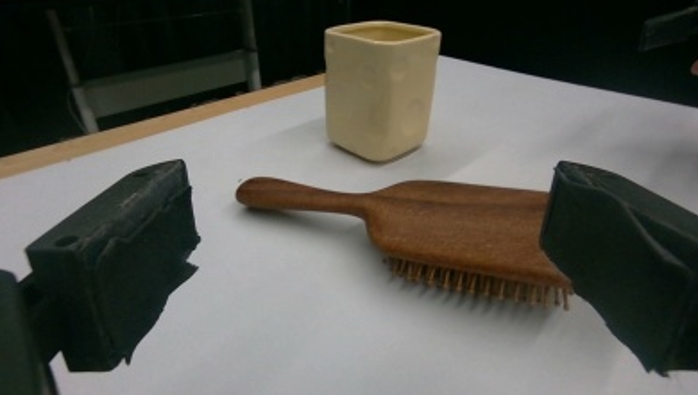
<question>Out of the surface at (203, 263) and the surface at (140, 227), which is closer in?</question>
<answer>The surface at (140, 227)</answer>
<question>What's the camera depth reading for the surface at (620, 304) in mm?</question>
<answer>Around 73 mm</answer>
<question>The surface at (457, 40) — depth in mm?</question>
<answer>Around 834 mm</answer>
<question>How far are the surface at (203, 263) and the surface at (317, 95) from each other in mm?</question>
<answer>Around 331 mm</answer>
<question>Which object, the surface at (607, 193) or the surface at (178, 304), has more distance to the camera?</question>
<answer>The surface at (178, 304)</answer>
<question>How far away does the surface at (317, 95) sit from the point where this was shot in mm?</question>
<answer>Around 523 mm</answer>
